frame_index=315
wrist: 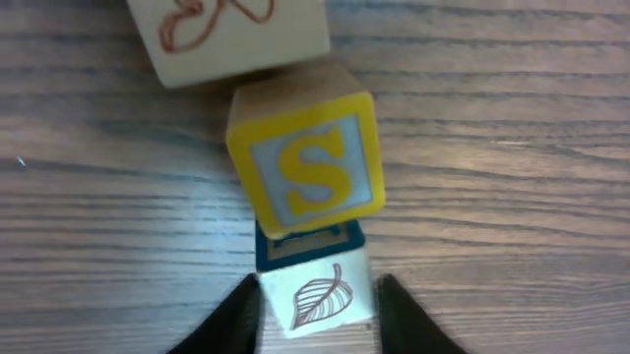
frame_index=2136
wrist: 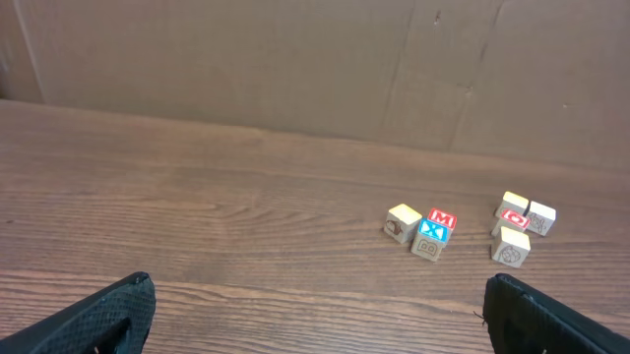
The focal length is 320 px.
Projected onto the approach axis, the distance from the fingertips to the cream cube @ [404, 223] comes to 231 millimetres.
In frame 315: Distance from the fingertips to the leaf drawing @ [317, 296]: 7 millimetres.
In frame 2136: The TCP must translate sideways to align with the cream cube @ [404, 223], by 99 millimetres to the right.
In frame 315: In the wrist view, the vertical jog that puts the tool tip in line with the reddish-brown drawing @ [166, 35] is 70 millimetres up.
